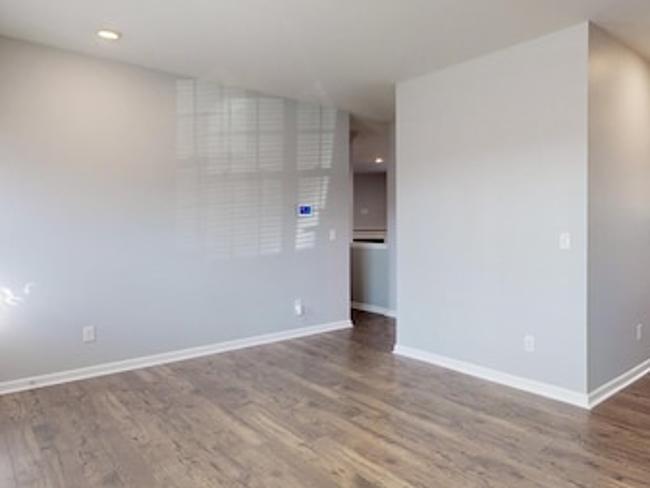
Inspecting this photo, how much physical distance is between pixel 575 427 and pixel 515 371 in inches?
30.4

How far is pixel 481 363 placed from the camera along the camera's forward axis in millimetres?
3981

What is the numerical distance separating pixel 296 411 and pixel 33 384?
2127 mm

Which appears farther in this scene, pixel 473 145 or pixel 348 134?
pixel 348 134

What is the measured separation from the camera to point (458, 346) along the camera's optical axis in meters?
4.18

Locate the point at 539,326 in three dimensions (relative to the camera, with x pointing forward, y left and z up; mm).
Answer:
(3545, -1594, -609)

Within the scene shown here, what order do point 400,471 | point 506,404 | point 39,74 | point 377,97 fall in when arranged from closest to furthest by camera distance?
1. point 400,471
2. point 506,404
3. point 39,74
4. point 377,97

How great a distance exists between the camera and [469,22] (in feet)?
10.6

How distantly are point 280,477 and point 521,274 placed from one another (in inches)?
88.3

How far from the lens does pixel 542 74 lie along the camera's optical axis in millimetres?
3418

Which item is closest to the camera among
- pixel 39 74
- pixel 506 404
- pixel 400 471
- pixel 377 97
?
pixel 400 471

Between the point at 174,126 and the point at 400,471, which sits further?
the point at 174,126

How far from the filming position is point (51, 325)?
13.5 ft

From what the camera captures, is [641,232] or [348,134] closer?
[641,232]

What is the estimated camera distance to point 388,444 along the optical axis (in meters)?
2.86

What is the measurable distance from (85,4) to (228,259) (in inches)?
98.6

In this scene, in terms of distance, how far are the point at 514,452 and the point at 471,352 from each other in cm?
141

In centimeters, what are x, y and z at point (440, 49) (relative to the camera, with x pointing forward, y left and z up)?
(374, -92, 153)

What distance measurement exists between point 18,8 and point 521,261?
3.85 metres

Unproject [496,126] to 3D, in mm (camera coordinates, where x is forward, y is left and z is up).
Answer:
(3763, -1369, 934)

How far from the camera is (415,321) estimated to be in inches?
180

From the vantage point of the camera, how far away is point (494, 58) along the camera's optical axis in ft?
12.3

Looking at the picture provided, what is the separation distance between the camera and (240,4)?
10.2ft
